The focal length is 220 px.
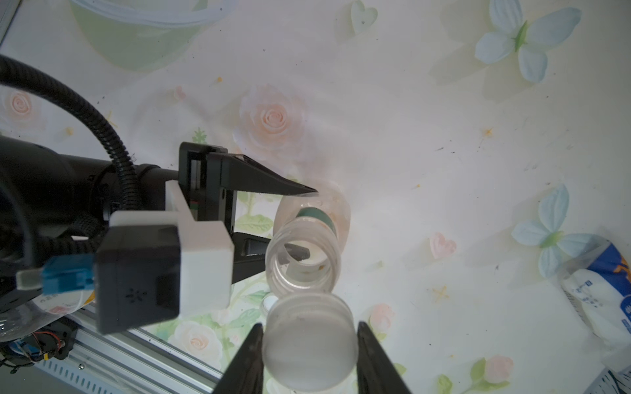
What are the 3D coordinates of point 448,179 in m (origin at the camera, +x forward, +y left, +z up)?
(0.294, -0.185, 0.033)

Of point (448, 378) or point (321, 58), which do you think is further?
point (448, 378)

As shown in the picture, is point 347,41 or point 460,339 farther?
point 460,339

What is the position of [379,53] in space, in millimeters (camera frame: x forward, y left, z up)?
(279, -88, 180)

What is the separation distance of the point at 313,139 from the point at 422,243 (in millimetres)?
204

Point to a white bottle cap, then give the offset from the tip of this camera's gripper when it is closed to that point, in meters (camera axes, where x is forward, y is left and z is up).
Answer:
(309, 340), offset (-0.012, 0.001, 0.003)

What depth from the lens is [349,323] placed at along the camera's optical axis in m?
0.088

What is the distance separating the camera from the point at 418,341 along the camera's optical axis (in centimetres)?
33.1

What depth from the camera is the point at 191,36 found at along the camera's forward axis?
0.967ft

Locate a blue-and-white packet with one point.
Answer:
[597, 290]

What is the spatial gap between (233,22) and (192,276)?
324 millimetres

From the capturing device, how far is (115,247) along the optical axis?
0.077 metres

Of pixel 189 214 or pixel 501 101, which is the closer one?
pixel 189 214

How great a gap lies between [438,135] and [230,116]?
0.918ft

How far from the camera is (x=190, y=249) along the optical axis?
8.5 centimetres

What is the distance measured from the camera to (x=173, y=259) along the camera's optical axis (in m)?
0.082

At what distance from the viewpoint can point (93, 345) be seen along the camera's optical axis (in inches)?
15.17

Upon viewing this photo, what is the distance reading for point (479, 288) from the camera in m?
0.312

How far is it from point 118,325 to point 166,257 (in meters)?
0.027
